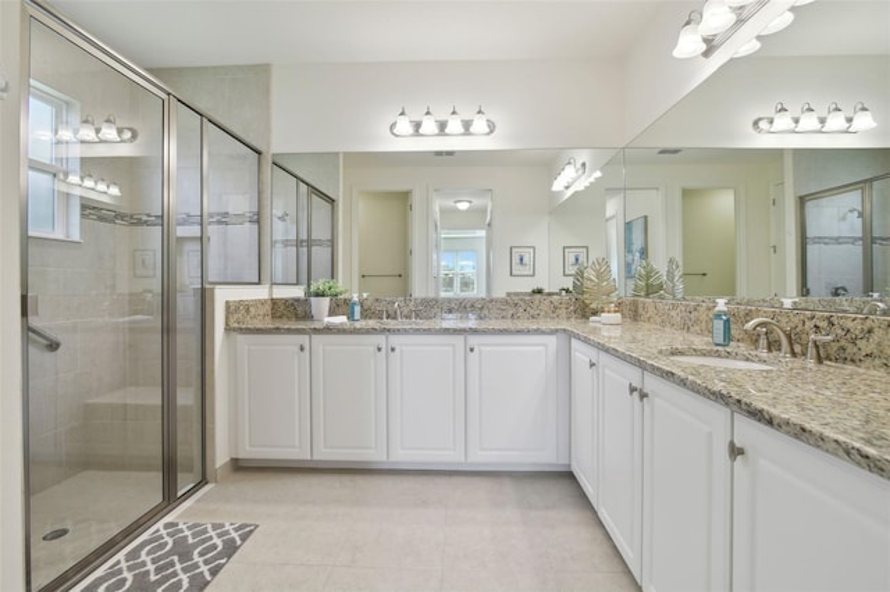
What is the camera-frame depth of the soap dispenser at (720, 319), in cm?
158.0
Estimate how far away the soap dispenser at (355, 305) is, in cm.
266.0
